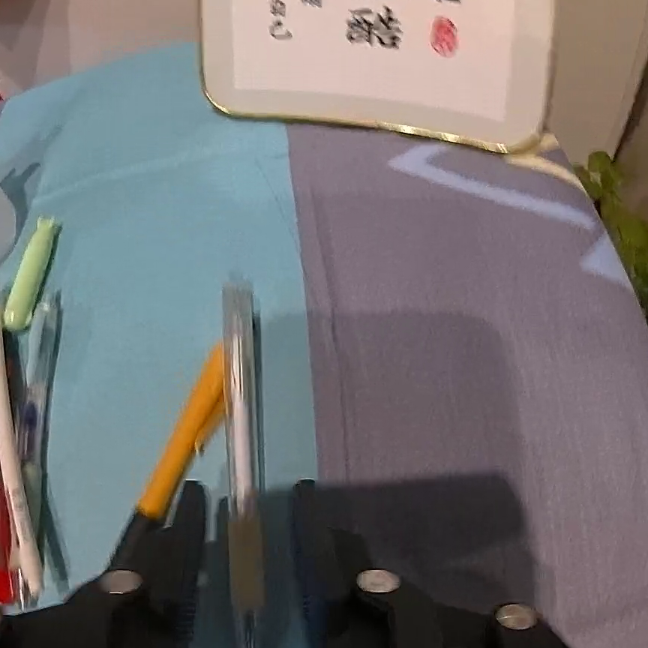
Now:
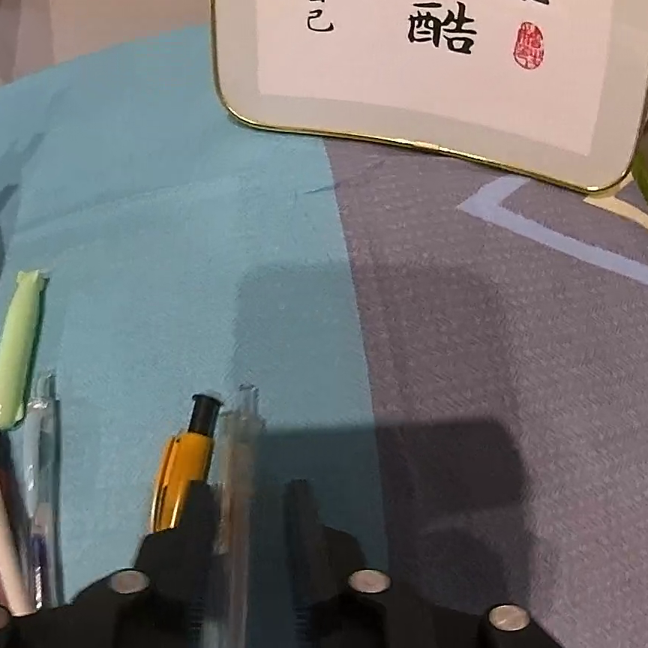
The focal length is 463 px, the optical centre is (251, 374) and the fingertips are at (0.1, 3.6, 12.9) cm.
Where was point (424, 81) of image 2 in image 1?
[362, 71]
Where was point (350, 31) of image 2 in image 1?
[303, 37]
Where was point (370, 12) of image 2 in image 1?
[318, 21]
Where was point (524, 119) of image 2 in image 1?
[445, 96]
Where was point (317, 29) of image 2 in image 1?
[278, 36]
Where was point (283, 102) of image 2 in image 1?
[253, 94]
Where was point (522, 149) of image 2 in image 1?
[445, 120]
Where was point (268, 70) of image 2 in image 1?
[241, 70]
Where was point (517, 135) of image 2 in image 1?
[440, 109]
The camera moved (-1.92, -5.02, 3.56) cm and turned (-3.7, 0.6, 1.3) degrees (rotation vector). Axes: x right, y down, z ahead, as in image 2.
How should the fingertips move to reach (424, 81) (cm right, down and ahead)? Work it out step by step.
Same point in image 1: (362, 71)
Lens distortion: too large to triangulate
Estimated depth: about 15.1 cm
Right of the camera: about 7.0 cm
Down from the camera: about -11.9 cm
From the fingertips = (right, down, depth) - fingertips = (7.0, -11.9, 15.1) - (0.1, 3.6, 12.9) = (6.9, -15.5, 2.2) cm
Between the fingers? no
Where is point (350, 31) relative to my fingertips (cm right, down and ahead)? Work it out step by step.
Same point in image 1: (303, 37)
Lens distortion: too large to triangulate
Estimated depth: about 14.7 cm
Right of the camera: about 4.0 cm
Down from the camera: about -13.9 cm
From the fingertips = (right, down, depth) - fingertips = (4.0, -13.9, 14.7) - (0.1, 3.6, 12.9) = (3.9, -17.5, 1.8) cm
Between the fingers? no
